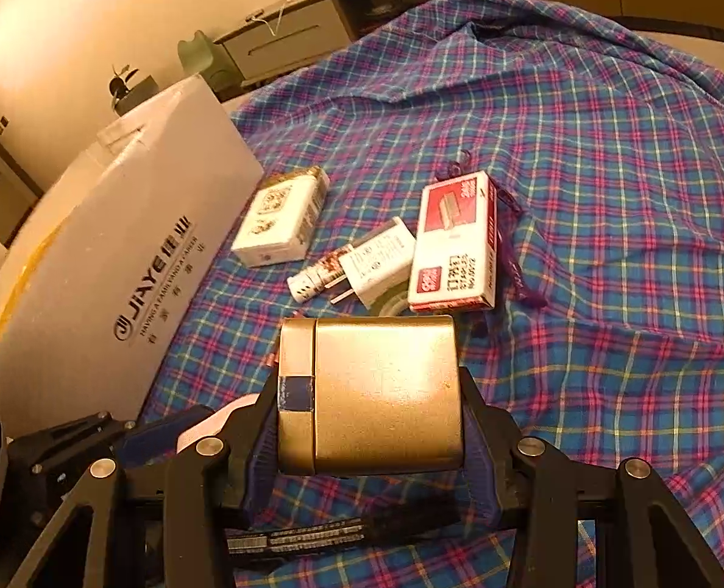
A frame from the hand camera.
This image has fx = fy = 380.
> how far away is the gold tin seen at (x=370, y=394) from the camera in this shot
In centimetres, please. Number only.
10
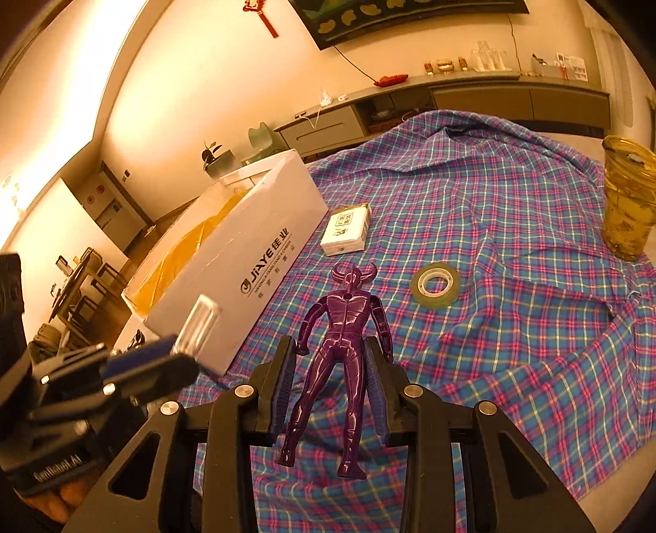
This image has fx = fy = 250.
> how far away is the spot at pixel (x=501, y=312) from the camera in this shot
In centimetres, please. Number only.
17
